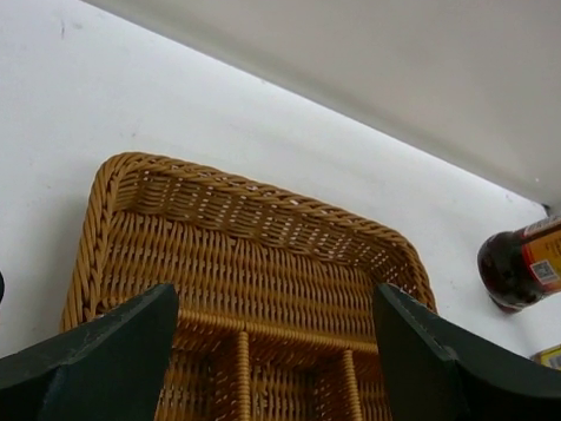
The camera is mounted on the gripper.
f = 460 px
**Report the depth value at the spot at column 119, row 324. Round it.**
10 centimeters

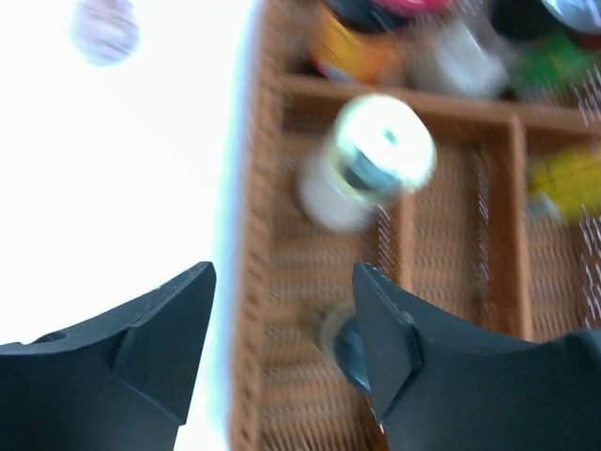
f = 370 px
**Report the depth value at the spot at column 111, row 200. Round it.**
28 centimeters

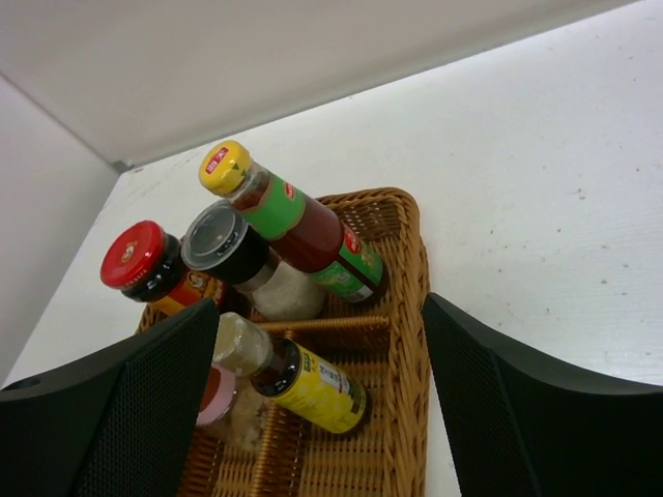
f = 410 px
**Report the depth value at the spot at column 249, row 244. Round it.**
30 centimeters

